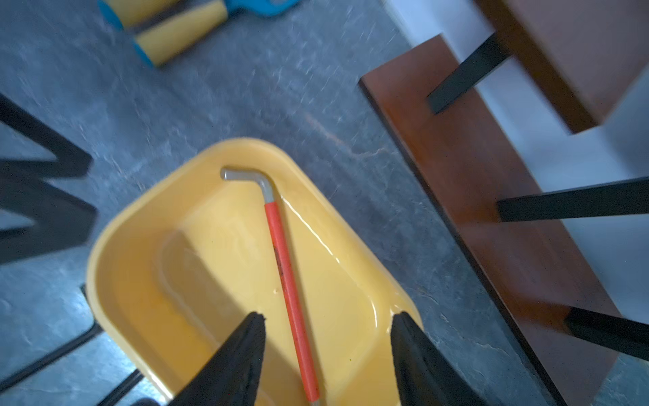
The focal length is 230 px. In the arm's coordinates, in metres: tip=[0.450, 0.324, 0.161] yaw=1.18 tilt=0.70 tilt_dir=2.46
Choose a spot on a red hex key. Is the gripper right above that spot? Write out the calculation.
Red hex key: at (284, 267)
Spot straight below the gripper: (294, 283)
Offset right in the picture ~ -0.010 m
Offset up in the picture ~ 0.014 m
Picture right, in the arm's axes = (cos(yaw), sin(yaw)) = (cos(1.18), sin(1.18)) = (0.381, 0.925)
Picture up, in the arm's axes = (-sin(yaw), cos(yaw)) = (-0.925, 0.381)
Move = offset right * picture right + offset up * picture up = -0.010 * (0.381, 0.925) + 0.014 * (-0.925, 0.381) = (-0.017, -0.004) m
Target = tip + move = (0.450, 0.324) + (-0.017, -0.004) = (0.433, 0.320) m
Length of the move = sqrt((-0.017)**2 + (-0.004)**2) = 0.017 m
Lined up (within 0.02 m)? 0.017 < 0.02, so yes
